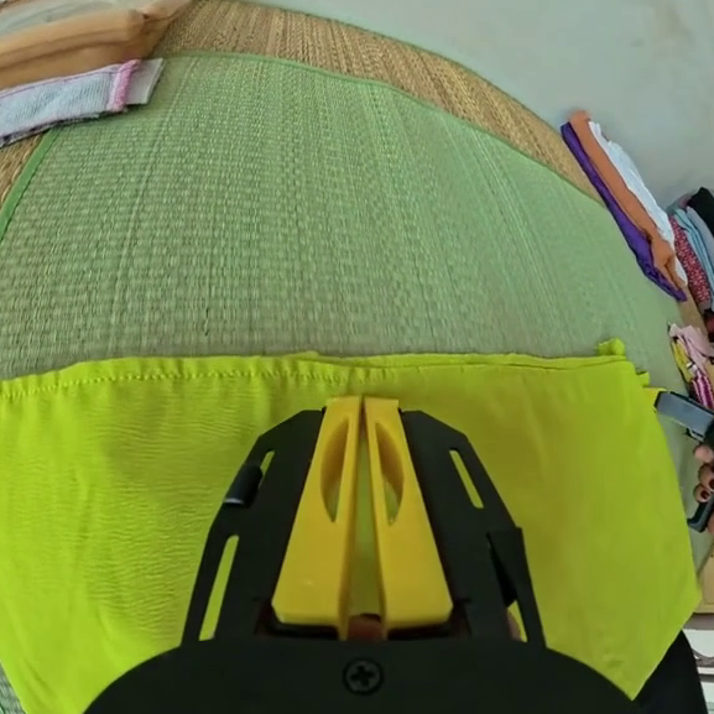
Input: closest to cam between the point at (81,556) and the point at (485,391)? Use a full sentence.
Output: Between the point at (81,556) and the point at (485,391), the one closer to the camera is the point at (81,556).
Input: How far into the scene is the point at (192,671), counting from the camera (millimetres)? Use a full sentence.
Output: Looking through the camera, the point at (192,671) is about 38 mm away.
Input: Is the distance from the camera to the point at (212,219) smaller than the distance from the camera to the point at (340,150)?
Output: yes
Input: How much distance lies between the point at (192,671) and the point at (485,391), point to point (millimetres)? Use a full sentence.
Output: Taking depth into account, the point at (192,671) and the point at (485,391) are 313 mm apart.
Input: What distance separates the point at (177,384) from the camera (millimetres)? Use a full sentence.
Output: The camera sees the point at (177,384) at a depth of 185 mm.
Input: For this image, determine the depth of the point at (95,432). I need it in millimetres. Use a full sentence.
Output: From the lens, the point at (95,432) is about 152 mm away.
